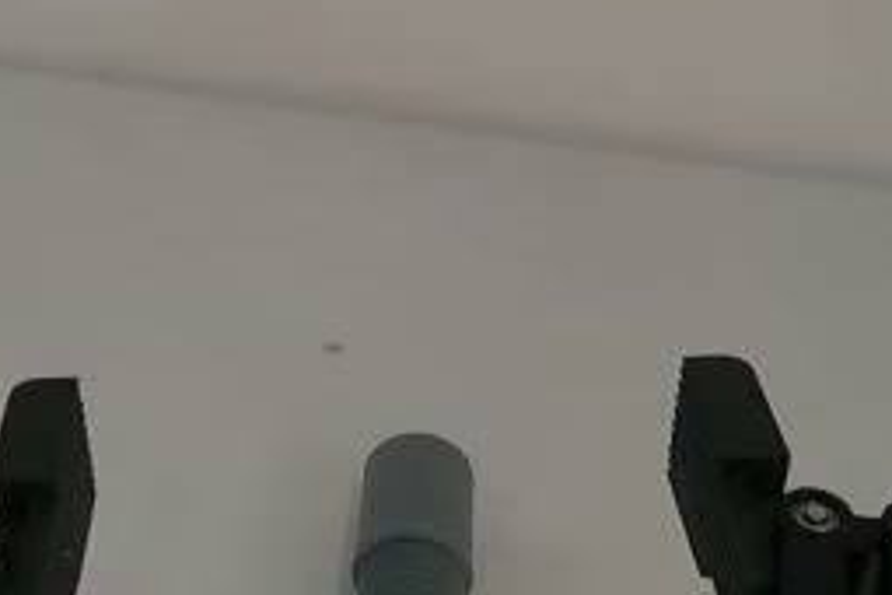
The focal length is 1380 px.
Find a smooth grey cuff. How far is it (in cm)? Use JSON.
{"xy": [418, 488], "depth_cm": 33.3}
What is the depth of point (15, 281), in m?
0.447
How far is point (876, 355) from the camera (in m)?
0.431
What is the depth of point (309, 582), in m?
0.343
